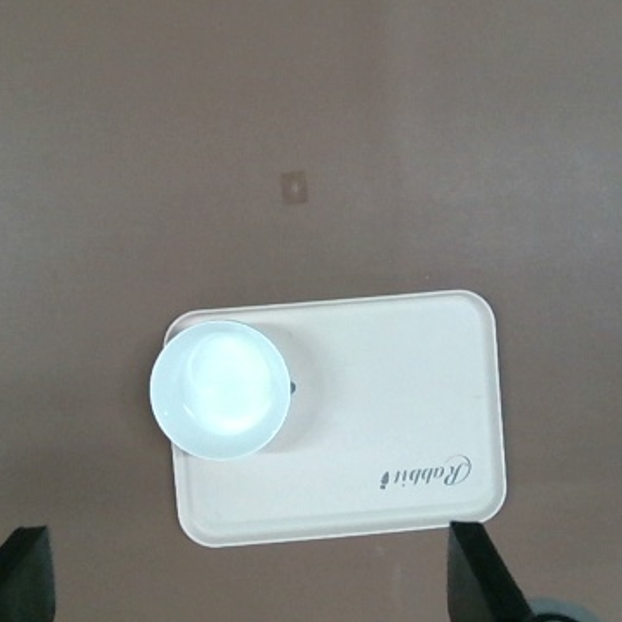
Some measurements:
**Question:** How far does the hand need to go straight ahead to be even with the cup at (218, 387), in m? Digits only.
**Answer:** 0.436

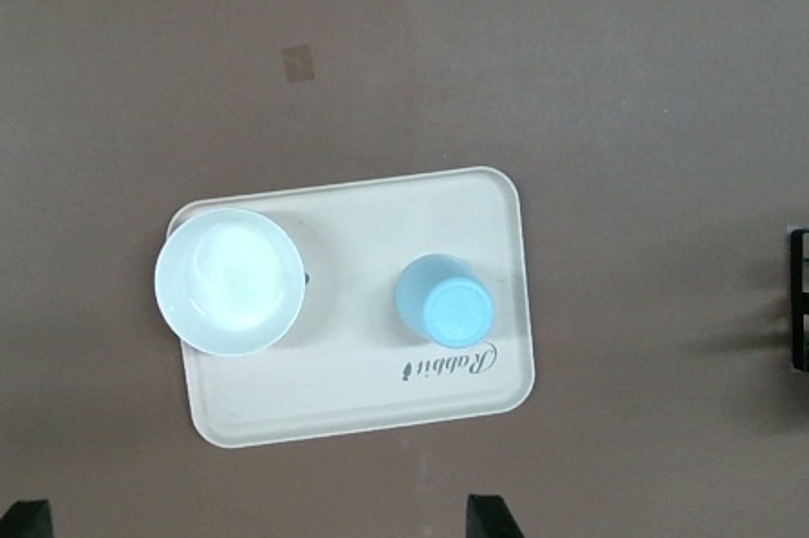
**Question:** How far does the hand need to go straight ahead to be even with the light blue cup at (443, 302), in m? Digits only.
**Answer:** 0.369

